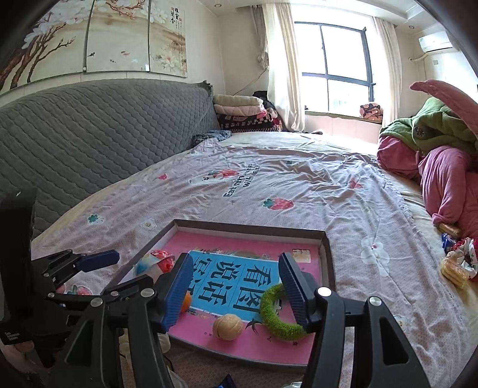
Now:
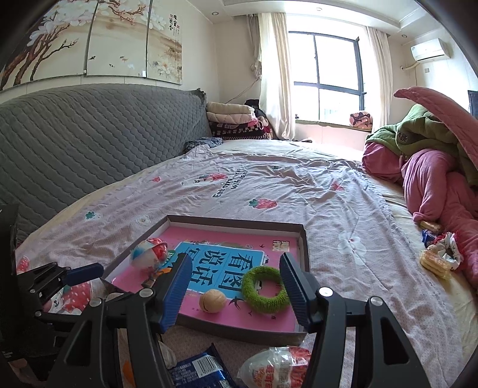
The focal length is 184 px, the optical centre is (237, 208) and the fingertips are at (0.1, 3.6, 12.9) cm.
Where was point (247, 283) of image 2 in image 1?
[266, 306]
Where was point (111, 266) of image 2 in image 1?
[115, 279]
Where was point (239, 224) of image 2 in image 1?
[253, 230]
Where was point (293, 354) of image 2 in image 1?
out of view
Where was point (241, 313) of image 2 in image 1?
[259, 339]
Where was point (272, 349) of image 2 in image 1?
[293, 384]
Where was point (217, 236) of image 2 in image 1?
[230, 244]
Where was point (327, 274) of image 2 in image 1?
[351, 289]
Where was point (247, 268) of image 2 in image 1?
[265, 283]
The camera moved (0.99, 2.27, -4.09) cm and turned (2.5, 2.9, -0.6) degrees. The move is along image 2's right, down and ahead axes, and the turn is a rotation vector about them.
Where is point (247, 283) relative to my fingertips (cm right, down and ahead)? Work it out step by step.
Same point in image 1: (266, 306)
Lens distortion: too large to triangulate
Estimated depth ≈ 22.6 cm
Right of the camera ≈ 1.3 cm
Down from the camera ≈ 9.8 cm
From the fingertips = (right, down, depth) - fingertips = (1.3, 9.8, 22.6) - (0.1, 3.6, 12.9) = (1.2, 6.2, 9.7) cm
Is that point where the fingertips would close? no
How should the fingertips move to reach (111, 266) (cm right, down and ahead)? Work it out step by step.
Same point in image 1: (115, 279)
Lens distortion: too large to triangulate
Estimated depth ≈ 24.6 cm
Right of the camera ≈ -21.2 cm
Down from the camera ≈ 9.7 cm
From the fingertips = (right, down, depth) - fingertips = (-21.2, 9.7, 24.6) - (0.1, 3.6, 12.9) = (-21.3, 6.1, 11.7) cm
Is that point where the fingertips would close? no
